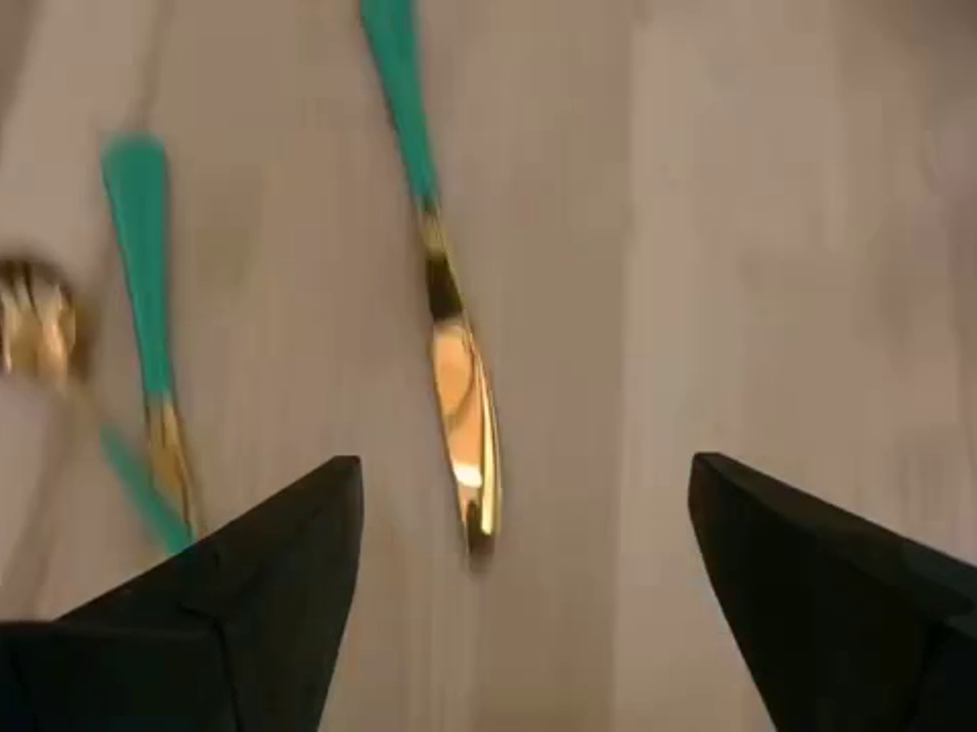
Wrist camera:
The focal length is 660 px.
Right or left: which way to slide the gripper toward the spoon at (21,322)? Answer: Left.
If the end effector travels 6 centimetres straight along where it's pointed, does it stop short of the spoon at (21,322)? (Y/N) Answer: Y.
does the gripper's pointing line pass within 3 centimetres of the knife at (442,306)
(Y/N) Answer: Y.
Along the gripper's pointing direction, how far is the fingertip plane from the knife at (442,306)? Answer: 13.9 centimetres.
